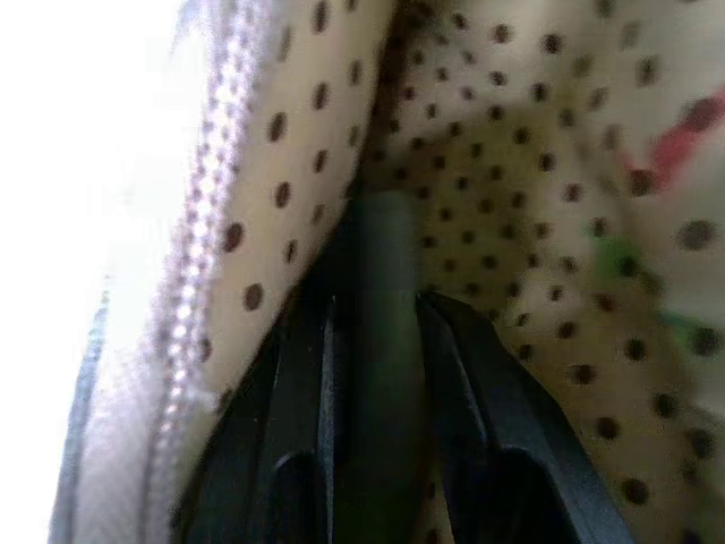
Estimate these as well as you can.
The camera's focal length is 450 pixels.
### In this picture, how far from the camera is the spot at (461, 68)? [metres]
approx. 0.105m

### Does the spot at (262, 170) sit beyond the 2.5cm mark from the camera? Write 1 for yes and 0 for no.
1

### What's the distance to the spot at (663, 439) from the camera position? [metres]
approx. 0.071m

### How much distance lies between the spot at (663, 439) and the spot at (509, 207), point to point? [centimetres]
approx. 5.1cm

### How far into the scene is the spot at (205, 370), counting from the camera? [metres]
approx. 0.061m

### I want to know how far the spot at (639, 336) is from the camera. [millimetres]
approx. 73mm

